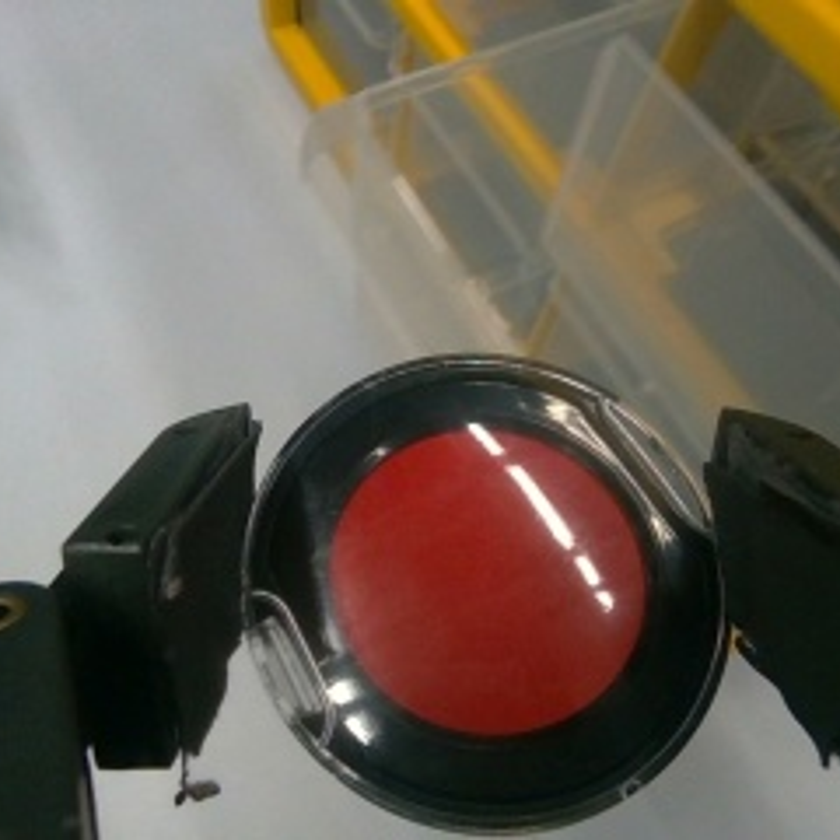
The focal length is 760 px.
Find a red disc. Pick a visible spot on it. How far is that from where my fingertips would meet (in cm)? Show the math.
Where the fingertips would meet: pixel (464, 477), depth ≈ 11.2 cm
Red disc: pixel (481, 586), depth ≈ 8.1 cm
Ahead = object depth - fingertip depth = 8.1 - 11.2 = -3.1 cm
Right of the fingertips ≈ -0.1 cm
Down from the fingertips ≈ 0.9 cm
Total distance = √(ahead² + right² + down²) = √((-3.1)² + (-0.1)² + 0.9²) = 3.2 cm
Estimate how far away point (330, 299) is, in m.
0.36
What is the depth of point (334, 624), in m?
0.08
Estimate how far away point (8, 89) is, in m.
0.41
